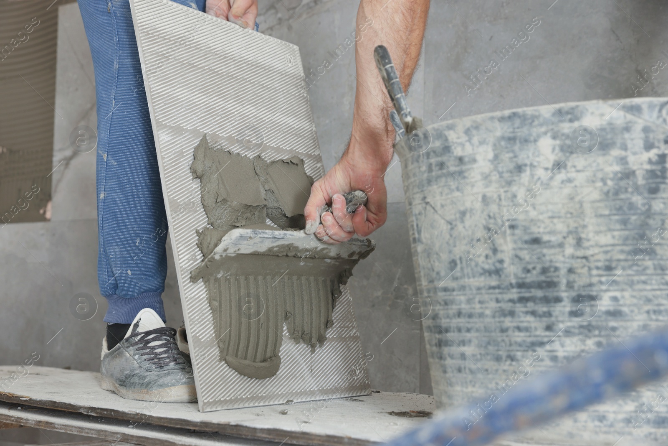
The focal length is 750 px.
Is the trowel handle located at (x=393, y=86) nearer the camera than the shoe sole is?
=> Yes
Which has the lower depth value, point (x=456, y=145) or the dirty sneaker?
=> point (x=456, y=145)
How much farther than point (x=271, y=181) is point (x=489, y=7) from the camera (metres)? Leave out the unit.
=> 0.22
Point (x=649, y=67) is how far from the camera (metres)? Leave out the unit.
=> 1.46
how far is the trowel handle located at (x=393, y=86) from the dirty sneaker located at (x=148, y=364) in real life
Use metres. Leave out the unit.
=> 0.64
how far the shoe sole located at (x=152, y=394) from point (x=489, y=7)
Use metres. Leave out the unit.
=> 1.06
